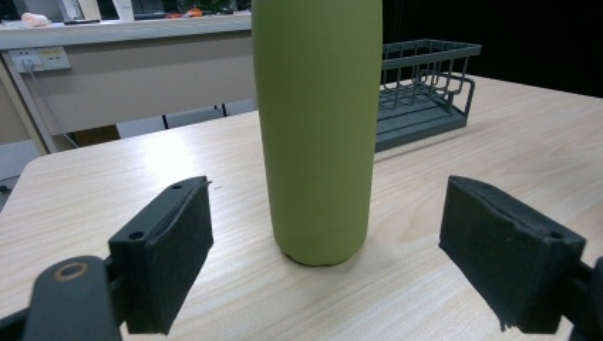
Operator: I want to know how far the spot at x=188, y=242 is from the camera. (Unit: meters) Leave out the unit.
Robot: 0.08
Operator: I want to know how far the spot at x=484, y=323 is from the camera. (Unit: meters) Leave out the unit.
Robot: 0.18
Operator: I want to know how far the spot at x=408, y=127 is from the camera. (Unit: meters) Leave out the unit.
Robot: 0.40
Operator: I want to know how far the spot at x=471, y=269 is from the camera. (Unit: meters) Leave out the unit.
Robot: 0.09
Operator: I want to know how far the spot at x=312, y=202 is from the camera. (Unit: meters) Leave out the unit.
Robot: 0.19
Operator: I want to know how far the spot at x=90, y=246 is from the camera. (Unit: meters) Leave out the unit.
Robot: 0.25
